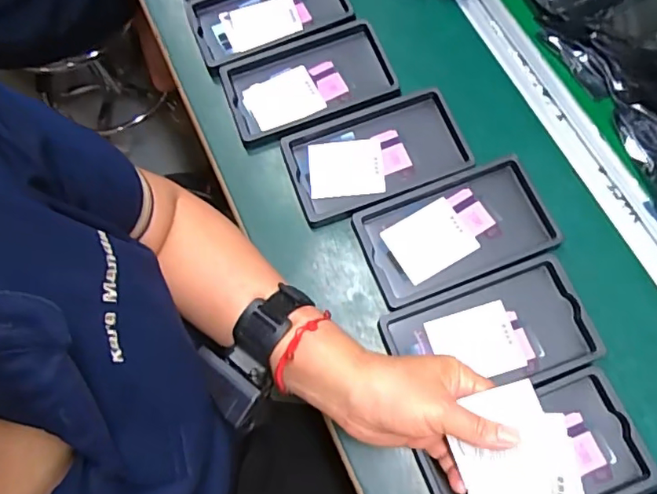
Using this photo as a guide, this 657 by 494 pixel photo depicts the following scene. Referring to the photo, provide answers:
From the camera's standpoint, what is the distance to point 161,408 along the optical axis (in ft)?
1.011

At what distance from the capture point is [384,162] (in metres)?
0.509

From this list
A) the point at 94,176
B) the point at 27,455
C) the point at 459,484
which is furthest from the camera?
the point at 459,484

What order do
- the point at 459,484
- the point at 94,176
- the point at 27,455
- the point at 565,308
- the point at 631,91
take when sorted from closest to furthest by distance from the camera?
the point at 27,455
the point at 94,176
the point at 459,484
the point at 565,308
the point at 631,91

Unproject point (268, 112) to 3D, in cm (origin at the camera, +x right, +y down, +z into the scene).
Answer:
(-6.0, -13.5, 54.8)

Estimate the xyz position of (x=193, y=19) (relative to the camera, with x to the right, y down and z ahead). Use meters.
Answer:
(-0.141, -0.237, 0.568)

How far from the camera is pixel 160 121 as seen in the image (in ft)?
4.305

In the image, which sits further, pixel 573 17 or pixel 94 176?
pixel 573 17

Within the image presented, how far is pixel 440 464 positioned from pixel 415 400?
0.083 m

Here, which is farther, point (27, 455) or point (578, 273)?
point (578, 273)

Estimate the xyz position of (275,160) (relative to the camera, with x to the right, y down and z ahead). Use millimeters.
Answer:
(-50, -82, 516)

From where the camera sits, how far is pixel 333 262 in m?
0.482

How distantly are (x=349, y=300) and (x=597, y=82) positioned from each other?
1.052ft

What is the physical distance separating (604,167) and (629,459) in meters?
0.252

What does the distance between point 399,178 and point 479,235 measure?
8.8 centimetres

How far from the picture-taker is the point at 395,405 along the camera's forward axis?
1.134ft

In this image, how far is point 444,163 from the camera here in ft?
1.627

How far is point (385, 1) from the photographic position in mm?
577

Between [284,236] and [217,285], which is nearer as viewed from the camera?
[217,285]

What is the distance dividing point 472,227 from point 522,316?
87 millimetres

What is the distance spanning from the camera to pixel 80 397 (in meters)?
0.238

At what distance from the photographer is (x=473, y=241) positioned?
0.478 metres
